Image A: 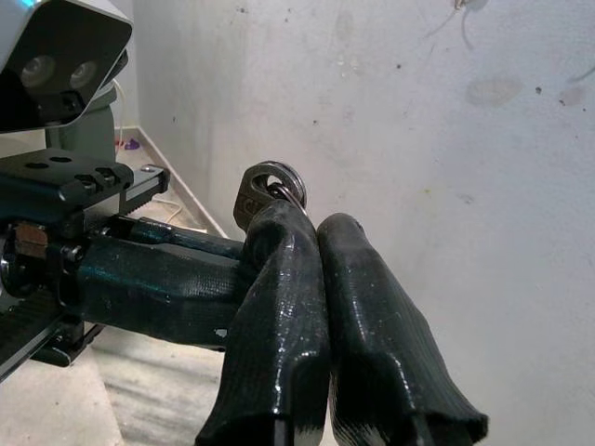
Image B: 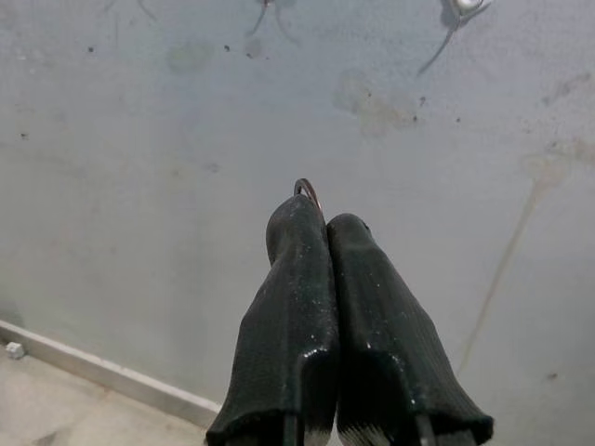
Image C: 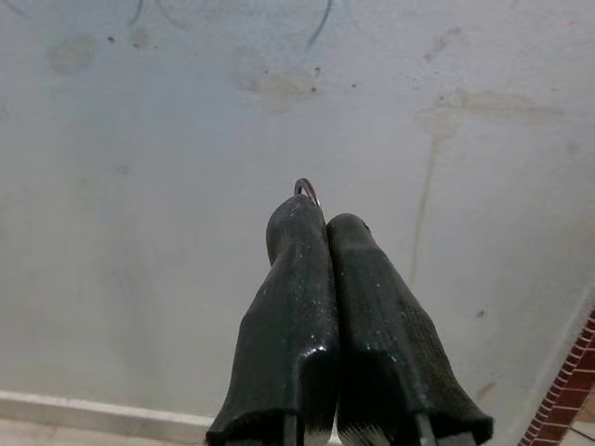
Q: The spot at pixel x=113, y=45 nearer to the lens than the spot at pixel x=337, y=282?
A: No
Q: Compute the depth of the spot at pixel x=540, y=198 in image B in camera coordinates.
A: Looks like 19.7 inches.
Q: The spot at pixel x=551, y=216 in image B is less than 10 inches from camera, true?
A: No
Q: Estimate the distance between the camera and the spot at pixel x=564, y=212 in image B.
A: I'd say 19.6 inches.
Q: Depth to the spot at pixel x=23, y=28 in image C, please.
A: Approximately 19.7 inches.
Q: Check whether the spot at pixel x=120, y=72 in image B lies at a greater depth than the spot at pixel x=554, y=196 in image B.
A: Yes
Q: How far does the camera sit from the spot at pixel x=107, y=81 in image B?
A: I'd say 24.5 inches.
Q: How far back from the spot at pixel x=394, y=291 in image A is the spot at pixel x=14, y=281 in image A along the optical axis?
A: Roughly 1.3 inches.
